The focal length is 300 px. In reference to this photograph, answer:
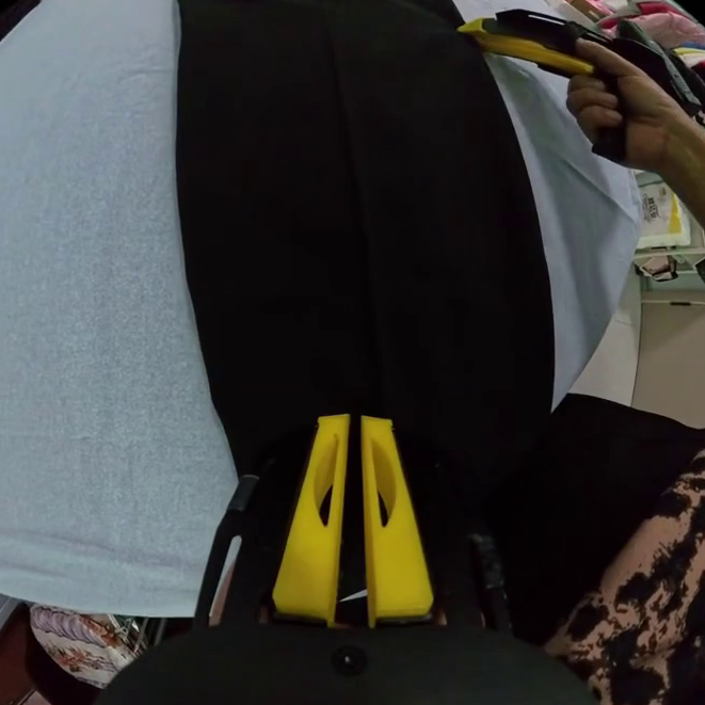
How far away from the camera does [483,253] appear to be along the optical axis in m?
0.20

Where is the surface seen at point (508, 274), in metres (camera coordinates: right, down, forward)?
(0.111, -0.061, 0.201)

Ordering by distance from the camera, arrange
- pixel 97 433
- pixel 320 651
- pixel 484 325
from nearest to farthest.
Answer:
pixel 320 651 → pixel 97 433 → pixel 484 325

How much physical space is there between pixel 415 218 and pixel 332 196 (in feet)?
0.17

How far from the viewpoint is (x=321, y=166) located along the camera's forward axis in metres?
0.17

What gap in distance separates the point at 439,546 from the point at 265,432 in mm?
121

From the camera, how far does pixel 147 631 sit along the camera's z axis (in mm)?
414

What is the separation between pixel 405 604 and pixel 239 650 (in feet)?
0.12

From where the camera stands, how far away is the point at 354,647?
0.04m

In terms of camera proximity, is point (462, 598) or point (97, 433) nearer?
point (462, 598)

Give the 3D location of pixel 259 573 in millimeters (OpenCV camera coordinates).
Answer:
(-22, 51, 55)

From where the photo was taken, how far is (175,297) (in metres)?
0.14

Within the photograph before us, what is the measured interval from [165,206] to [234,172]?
0.137 ft

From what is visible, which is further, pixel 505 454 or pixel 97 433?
pixel 505 454

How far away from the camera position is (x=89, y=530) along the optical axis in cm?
12.7

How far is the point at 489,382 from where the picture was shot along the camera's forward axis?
198mm

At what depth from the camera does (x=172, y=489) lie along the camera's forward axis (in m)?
0.14

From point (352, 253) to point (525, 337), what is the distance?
0.14 metres

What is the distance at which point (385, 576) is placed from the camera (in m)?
0.06

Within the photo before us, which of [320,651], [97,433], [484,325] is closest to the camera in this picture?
[320,651]

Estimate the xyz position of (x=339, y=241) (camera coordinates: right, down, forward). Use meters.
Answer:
(-0.007, -0.064, 0.170)

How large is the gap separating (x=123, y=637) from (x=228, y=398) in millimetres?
737
